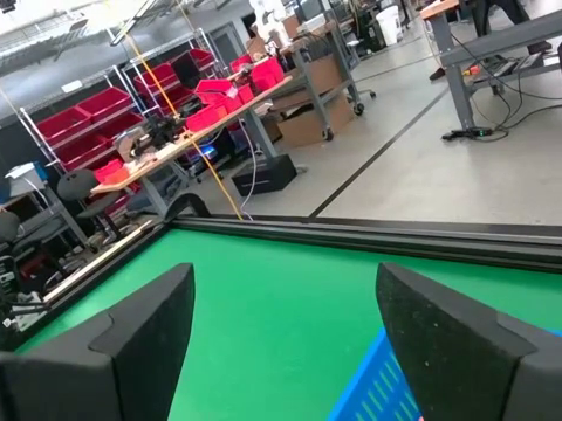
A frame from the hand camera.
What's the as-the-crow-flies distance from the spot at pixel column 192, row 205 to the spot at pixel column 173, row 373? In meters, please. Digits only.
0.736

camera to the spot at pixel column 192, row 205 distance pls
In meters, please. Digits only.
0.799

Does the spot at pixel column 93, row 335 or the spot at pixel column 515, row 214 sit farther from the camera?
spot at pixel column 515, row 214

